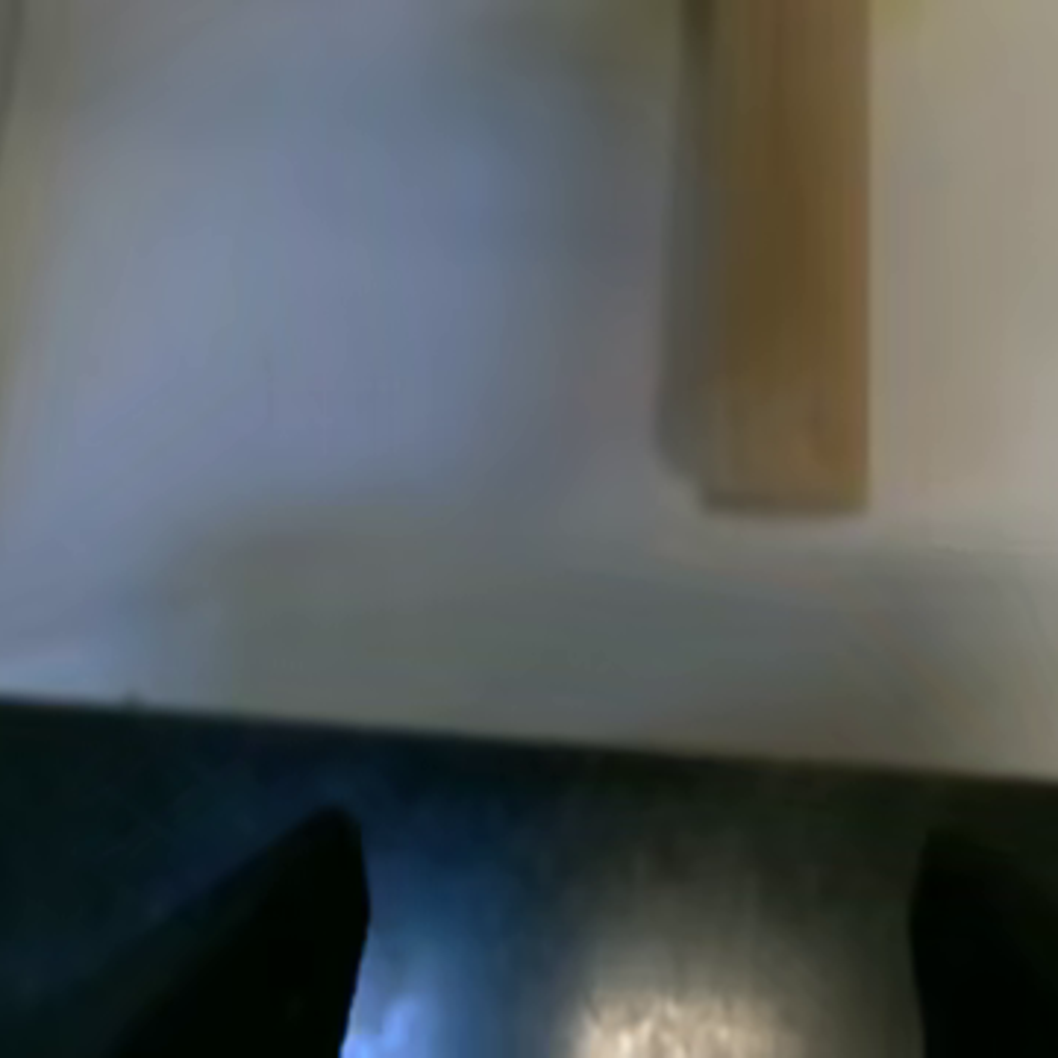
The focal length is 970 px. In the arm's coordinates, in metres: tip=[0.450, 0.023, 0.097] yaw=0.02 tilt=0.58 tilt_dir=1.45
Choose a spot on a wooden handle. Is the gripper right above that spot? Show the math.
Wooden handle: at (792, 57)
Going straight down, the gripper lands at: (602, 734)
Error right in the image ≈ 0.011 m
Error up in the image ≈ 0.076 m
Image right, in the arm's axes = (cos(yaw), sin(yaw)) = (cos(0.02), sin(0.02)) = (1.000, 0.020)
Image up, in the arm's axes = (-sin(yaw), cos(yaw)) = (-0.020, 1.000)
Move = error right × image right + error up × image up = 0.011 × (1.000, 0.020) + 0.076 × (-0.020, 1.000) = (0.009, 0.076) m
Goal = tip + move = (0.450, 0.023) + (0.009, 0.076) = (0.459, 0.099) m
Distance to move = √(0.009² + 0.076²) = 0.077 m
Lined up (within 0.02 m)? 0.077 ≥ 0.02, so no
